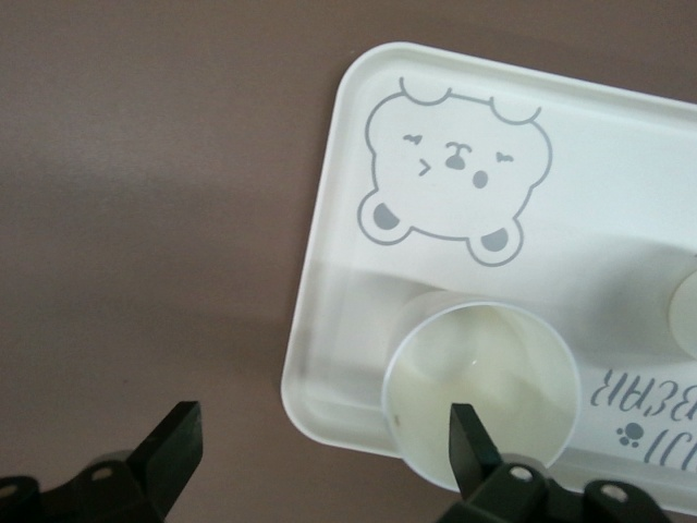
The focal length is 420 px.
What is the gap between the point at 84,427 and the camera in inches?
9.92

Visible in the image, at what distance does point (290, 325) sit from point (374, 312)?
0.05 metres

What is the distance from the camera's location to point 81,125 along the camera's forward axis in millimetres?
233

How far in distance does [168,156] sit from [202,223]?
4.2cm

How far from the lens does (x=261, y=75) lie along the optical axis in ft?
0.75

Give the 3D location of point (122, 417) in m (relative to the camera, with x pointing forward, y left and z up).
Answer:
(0.251, 0.138, -0.091)

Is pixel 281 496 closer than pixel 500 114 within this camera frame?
No

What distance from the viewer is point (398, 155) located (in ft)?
0.76

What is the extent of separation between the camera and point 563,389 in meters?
0.18

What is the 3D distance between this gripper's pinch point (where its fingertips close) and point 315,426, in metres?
0.08

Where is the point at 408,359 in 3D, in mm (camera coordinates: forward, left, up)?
(238, -32, -52)

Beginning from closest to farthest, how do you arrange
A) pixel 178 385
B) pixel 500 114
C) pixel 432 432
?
pixel 432 432 < pixel 500 114 < pixel 178 385

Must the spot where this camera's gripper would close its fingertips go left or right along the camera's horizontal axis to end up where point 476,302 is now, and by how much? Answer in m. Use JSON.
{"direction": "right", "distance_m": 0.067}

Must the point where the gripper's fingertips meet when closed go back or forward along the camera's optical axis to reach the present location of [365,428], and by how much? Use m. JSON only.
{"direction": "forward", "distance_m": 0.080}

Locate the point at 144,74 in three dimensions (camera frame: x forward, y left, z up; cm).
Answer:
(23.0, 11.4, 10.5)

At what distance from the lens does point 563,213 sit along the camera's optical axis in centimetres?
23.4

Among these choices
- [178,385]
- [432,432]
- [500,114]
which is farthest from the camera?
[178,385]

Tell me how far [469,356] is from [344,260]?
90 millimetres

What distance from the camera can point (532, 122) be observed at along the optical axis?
0.751 ft

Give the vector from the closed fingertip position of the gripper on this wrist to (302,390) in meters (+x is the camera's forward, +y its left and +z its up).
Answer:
(0.077, 0.018, -0.009)

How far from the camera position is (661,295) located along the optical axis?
0.786ft

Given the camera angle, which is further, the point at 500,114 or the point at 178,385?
the point at 178,385

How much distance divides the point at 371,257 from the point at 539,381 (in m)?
0.10

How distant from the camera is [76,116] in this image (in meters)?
0.23

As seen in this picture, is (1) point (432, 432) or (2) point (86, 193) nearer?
(1) point (432, 432)

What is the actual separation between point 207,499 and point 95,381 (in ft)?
0.32

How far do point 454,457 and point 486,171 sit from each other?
6.01 inches
